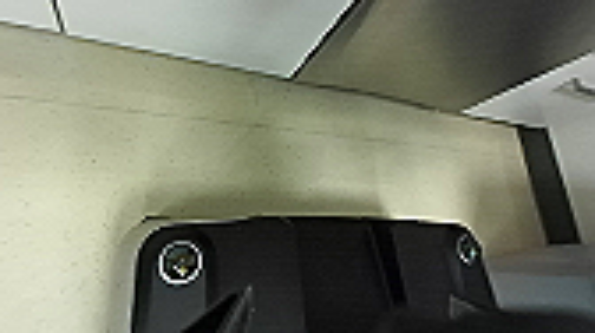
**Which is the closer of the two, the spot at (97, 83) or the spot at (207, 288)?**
The spot at (207, 288).

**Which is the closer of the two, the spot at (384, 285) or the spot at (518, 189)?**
The spot at (384, 285).

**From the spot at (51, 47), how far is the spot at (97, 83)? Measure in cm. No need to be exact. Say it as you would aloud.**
Eleven centimetres.

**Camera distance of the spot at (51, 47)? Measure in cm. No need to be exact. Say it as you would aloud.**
Sixty-nine centimetres.

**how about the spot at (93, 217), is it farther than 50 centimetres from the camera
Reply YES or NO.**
YES.

